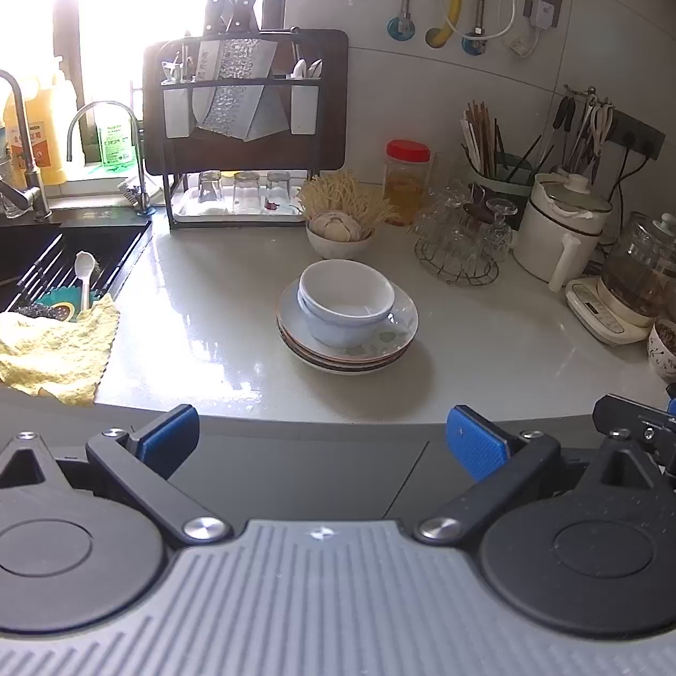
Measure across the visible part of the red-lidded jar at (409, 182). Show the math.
Real size ~ 8.8 cm
Edges: (383, 181), (426, 184)
Apparent size = sqrt((426 - 383)**2 + (184 - 181)**2) = 43 px
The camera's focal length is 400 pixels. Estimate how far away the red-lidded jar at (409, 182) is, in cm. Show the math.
Depth = focal length * real size / apparent size = 400 * 8.8 / 43 = 81.9 cm
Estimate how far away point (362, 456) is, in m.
0.53
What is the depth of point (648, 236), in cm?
51.0
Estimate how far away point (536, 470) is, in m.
0.08
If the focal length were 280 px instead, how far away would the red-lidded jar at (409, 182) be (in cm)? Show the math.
Depth = focal length * real size / apparent size = 280 * 8.8 / 43 = 57.3 cm
